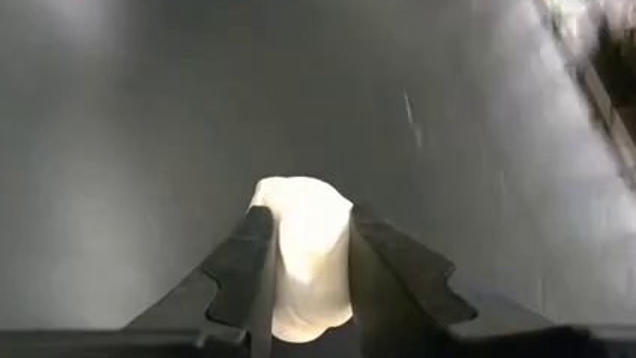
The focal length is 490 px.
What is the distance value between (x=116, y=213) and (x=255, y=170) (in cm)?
5.1

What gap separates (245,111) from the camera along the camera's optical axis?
0.185 meters

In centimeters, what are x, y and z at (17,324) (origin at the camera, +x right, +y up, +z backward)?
(-9.1, -4.4, -14.3)

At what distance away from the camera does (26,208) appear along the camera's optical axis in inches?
6.05

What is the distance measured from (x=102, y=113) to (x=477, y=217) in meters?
0.146

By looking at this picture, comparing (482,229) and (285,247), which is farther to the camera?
(482,229)

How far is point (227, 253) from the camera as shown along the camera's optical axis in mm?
81

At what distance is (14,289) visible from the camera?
146 millimetres

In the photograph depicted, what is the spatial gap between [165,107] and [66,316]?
0.079 m

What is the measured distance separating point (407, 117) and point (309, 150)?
0.044 meters

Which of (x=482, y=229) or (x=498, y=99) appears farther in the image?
(x=498, y=99)

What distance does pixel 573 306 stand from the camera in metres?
0.192

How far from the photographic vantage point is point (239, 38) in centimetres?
19.4

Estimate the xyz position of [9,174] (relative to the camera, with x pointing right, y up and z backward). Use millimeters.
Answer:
(-104, 1, -156)

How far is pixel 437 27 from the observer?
0.221 metres

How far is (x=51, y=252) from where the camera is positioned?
0.152 meters

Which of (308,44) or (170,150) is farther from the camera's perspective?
(308,44)
